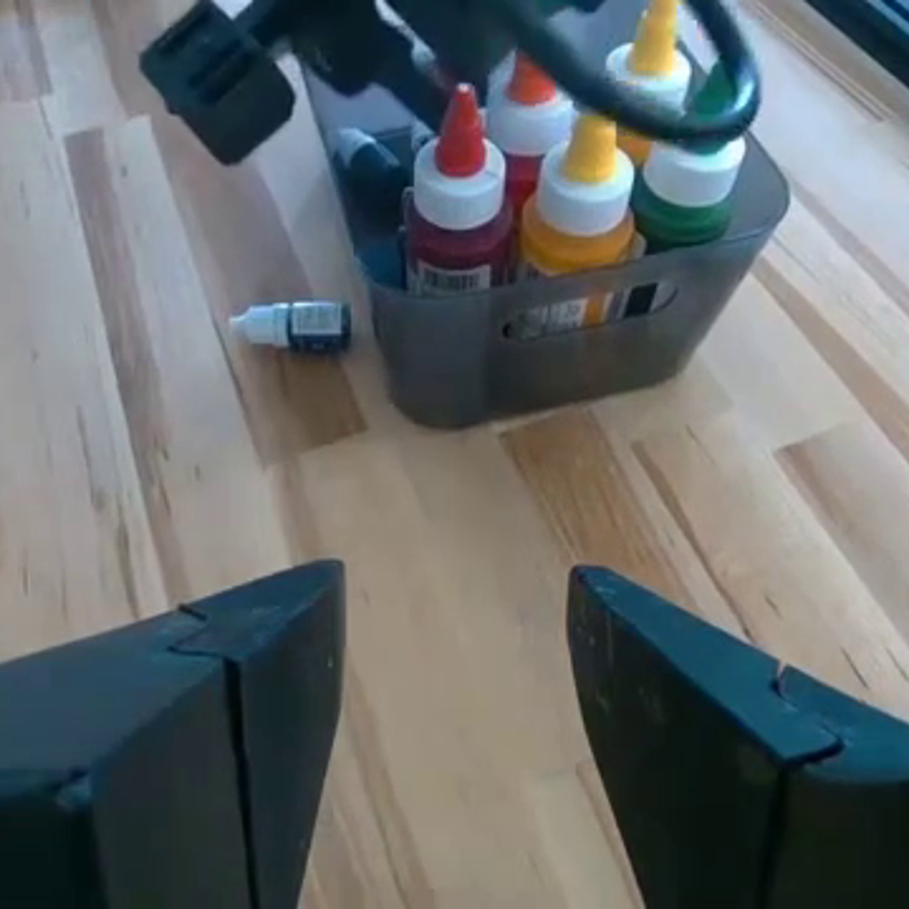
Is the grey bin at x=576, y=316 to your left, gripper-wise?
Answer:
No
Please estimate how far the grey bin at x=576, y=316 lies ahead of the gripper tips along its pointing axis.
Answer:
Approx. 15.6 centimeters
